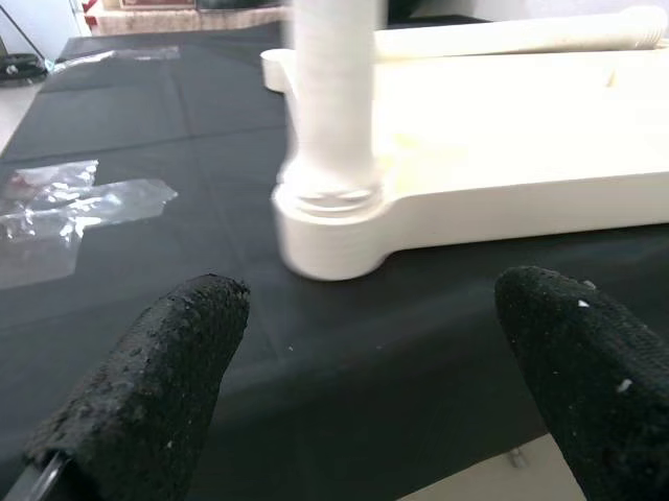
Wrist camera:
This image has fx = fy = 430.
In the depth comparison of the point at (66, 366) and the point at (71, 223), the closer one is the point at (66, 366).
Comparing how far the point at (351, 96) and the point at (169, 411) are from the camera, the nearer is the point at (169, 411).
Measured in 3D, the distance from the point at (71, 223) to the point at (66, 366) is four inches.
